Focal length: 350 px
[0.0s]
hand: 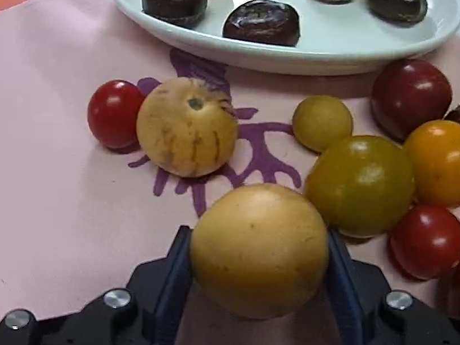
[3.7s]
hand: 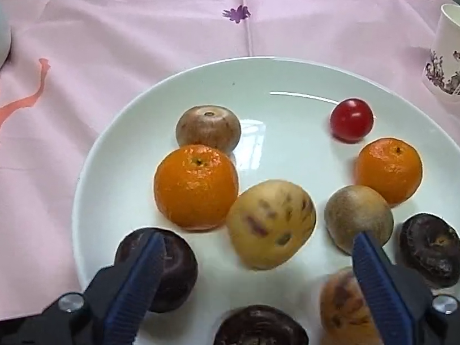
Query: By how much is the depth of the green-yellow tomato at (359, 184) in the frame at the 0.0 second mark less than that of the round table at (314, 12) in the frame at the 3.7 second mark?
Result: 10.6 inches
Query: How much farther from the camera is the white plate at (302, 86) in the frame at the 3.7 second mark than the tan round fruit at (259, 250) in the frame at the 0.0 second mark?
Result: 6.8 inches
